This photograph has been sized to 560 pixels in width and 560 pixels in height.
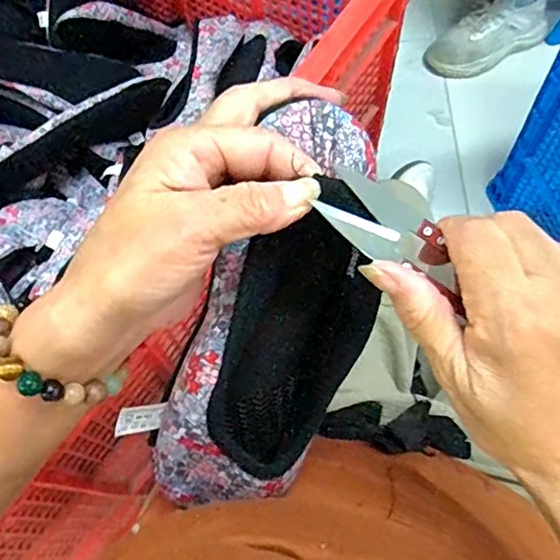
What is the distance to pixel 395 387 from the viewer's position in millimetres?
487

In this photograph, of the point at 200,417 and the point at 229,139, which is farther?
the point at 200,417

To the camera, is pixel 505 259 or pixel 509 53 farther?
pixel 509 53

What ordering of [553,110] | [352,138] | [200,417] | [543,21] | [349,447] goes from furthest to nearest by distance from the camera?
1. [543,21]
2. [553,110]
3. [349,447]
4. [200,417]
5. [352,138]

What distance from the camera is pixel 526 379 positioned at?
0.203 m

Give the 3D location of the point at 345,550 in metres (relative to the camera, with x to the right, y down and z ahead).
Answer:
(0.032, 0.133, 0.278)

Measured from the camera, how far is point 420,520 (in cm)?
33.7

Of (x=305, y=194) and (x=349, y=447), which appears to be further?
(x=349, y=447)

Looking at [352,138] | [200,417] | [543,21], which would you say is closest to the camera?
[352,138]

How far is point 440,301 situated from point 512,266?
0.029 metres

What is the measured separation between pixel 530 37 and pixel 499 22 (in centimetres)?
9.4

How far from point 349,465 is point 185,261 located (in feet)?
0.798

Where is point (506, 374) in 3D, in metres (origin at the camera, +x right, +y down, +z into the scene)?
(0.083, 0.035, 0.206)

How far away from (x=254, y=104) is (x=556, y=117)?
73.9 centimetres

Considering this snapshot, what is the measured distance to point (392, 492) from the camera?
0.365 m

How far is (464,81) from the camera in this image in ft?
4.011

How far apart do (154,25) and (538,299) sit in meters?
0.824

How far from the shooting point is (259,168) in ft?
0.763

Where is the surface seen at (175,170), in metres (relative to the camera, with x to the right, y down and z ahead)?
(-0.040, -0.041, 0.213)

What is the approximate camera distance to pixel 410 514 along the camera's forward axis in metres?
0.342

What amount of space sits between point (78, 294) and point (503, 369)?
16.0 cm

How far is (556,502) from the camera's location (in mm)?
223

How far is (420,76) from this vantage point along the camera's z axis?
1245 mm
